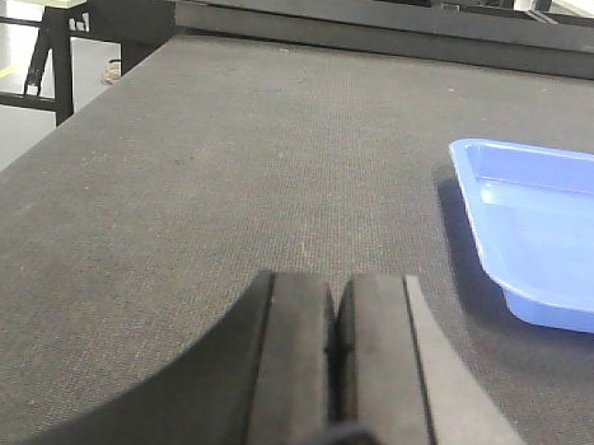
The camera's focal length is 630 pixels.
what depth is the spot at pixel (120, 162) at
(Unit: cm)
I'd say 52 cm.
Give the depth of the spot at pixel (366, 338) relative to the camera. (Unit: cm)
Close to 9 cm.
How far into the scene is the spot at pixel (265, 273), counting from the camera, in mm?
I'd estimate 109 mm.
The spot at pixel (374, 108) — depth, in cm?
It's about 72 cm away.
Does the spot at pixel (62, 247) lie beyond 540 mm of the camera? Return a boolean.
False
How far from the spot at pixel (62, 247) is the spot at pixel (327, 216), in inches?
7 in or so.
